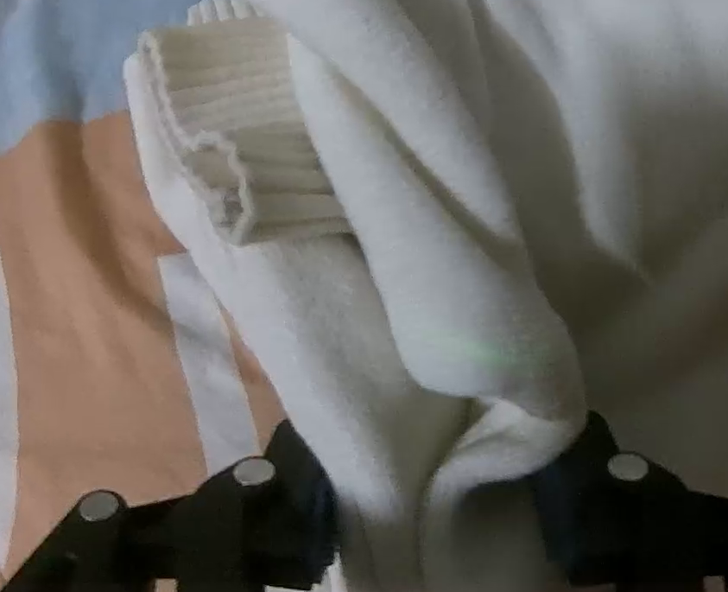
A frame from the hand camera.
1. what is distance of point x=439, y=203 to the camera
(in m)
Roughly 0.082 m.
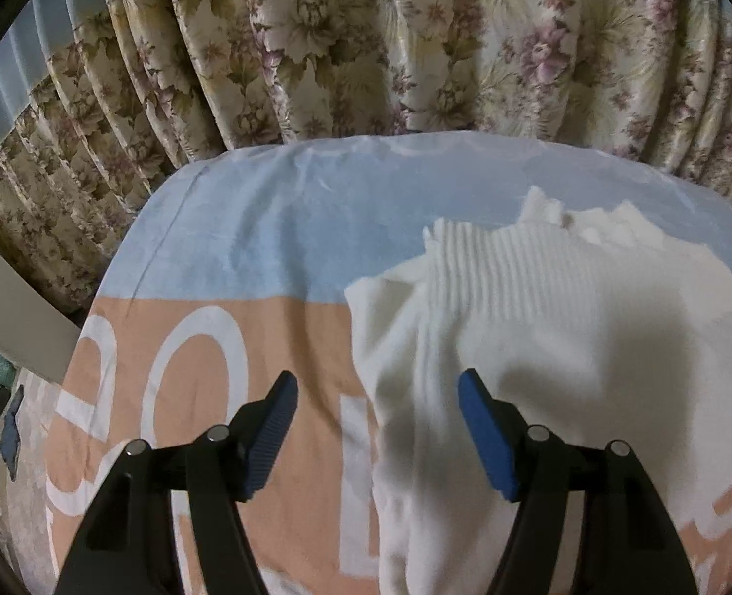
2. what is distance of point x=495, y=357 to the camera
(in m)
Roughly 0.149 m.
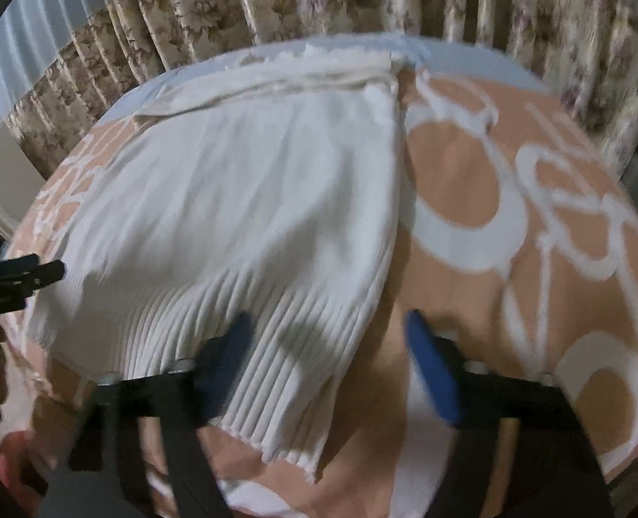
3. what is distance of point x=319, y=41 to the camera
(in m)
Roughly 0.423 m.
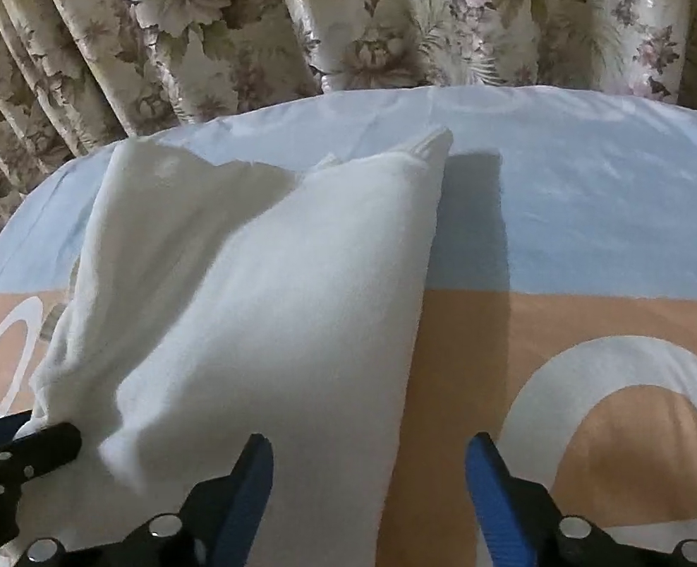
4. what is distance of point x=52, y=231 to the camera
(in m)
Roughly 0.378 m.
